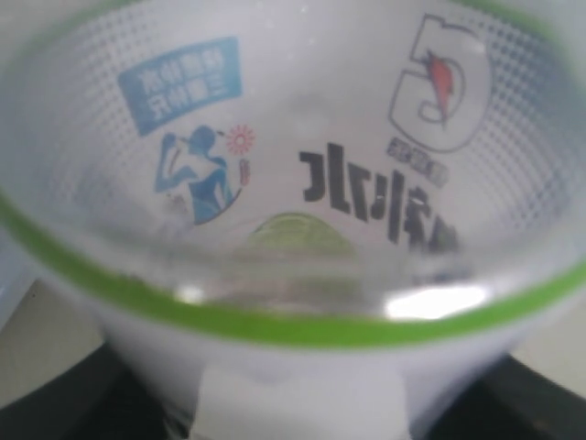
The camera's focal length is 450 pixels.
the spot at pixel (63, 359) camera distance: 0.16 metres
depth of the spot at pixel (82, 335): 0.17 metres
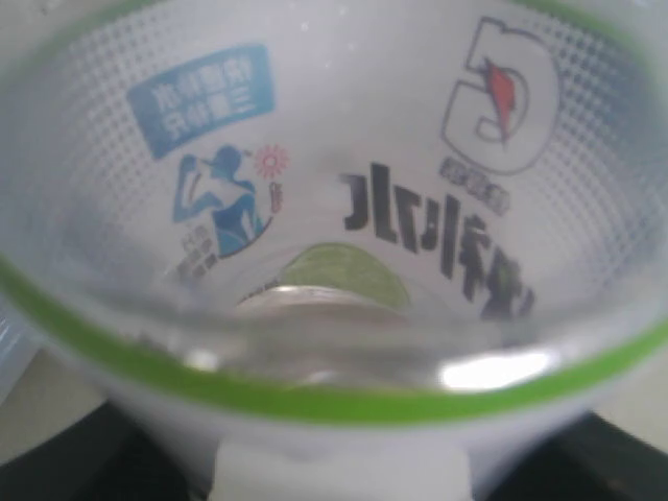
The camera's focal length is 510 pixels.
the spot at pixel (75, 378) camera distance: 0.17 metres
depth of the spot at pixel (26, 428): 0.15 metres
